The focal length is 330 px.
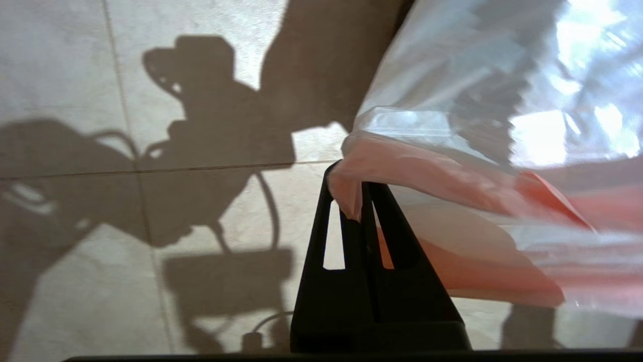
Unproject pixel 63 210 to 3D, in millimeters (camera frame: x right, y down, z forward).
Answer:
(-259, 28, 330)

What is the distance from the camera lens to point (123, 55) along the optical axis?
0.297 meters

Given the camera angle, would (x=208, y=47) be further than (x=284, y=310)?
No

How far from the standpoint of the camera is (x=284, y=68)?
32.9 centimetres

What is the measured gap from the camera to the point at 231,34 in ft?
1.016

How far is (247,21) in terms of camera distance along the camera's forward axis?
309mm

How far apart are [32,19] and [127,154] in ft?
0.421

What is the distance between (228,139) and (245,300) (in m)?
0.205

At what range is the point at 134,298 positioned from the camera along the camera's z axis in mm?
377

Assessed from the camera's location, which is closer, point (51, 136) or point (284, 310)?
point (51, 136)

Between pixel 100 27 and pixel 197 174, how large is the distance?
0.503 ft

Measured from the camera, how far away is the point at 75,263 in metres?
0.350

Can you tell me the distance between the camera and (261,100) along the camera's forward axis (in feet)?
1.098

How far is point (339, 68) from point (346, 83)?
1.7cm

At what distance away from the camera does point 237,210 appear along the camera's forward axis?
36.8 centimetres

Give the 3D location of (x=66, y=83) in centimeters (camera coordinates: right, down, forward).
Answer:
(-22.8, -9.0, 29.5)

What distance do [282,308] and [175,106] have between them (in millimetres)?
276

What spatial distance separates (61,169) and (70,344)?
0.706 ft

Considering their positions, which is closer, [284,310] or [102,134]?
[102,134]

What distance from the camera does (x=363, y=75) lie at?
34.8 centimetres

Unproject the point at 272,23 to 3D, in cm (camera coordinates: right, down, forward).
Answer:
(-4.5, -15.3, 31.4)
